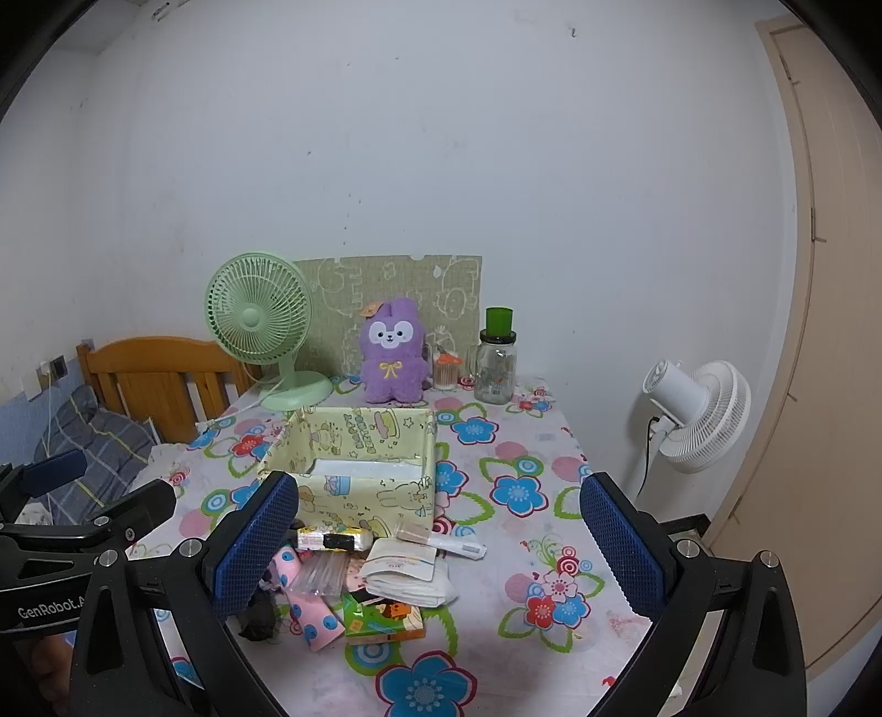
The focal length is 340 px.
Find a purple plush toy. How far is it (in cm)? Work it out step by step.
Pixel: (393, 367)
Endpoints: (362, 352), (421, 349)
Span in pixels = √((421 - 362)² + (352 - 349)²) = 59 px
True span ≈ 12.3 cm
Depth = focal length · true span / span in pixels = 340 · 12.3 / 59 = 70.9 cm
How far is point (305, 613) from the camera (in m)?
0.25
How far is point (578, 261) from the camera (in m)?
0.69
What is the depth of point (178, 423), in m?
0.87
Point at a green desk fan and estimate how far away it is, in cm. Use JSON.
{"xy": [258, 304], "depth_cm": 52.4}
